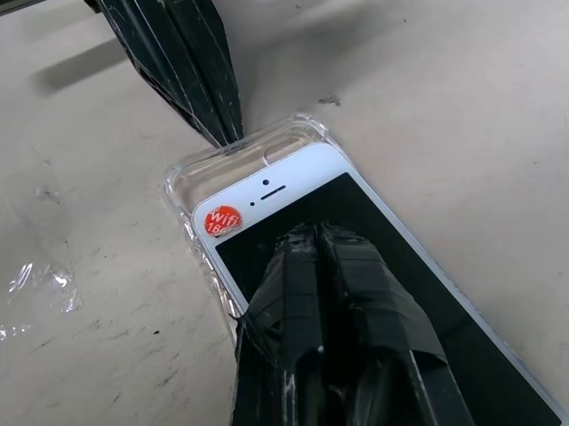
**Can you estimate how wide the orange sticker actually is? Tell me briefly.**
1.2 cm or so.

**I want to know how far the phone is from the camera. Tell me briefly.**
I'd estimate 11.9 cm.

